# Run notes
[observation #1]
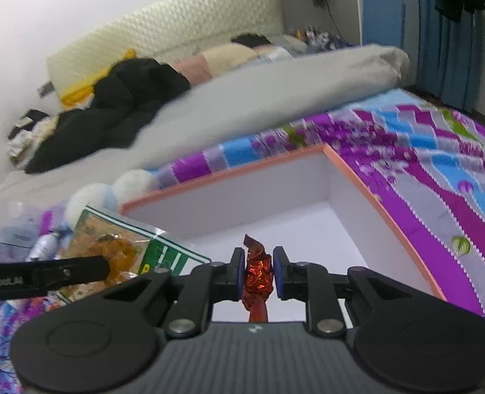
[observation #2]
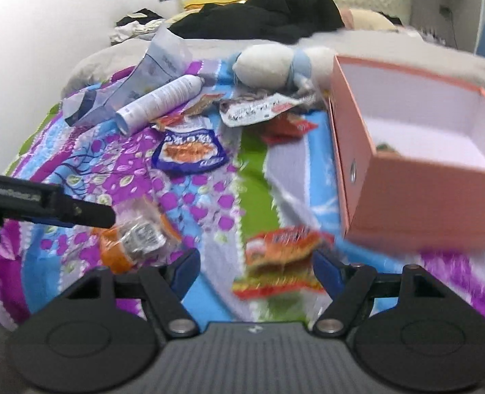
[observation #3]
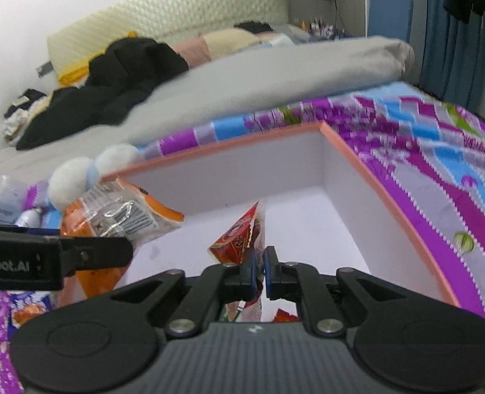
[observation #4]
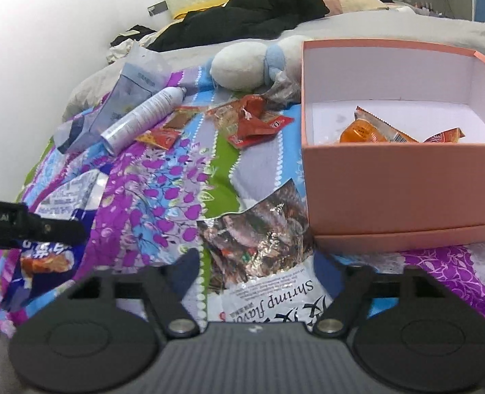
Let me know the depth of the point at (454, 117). 30.5 centimeters
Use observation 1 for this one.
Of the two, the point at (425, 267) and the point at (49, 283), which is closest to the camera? the point at (49, 283)
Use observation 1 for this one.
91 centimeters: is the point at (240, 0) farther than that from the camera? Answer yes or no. yes
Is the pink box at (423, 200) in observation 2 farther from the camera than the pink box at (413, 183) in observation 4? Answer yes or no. yes
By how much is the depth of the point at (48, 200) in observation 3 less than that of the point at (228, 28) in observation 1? 105.9 centimeters
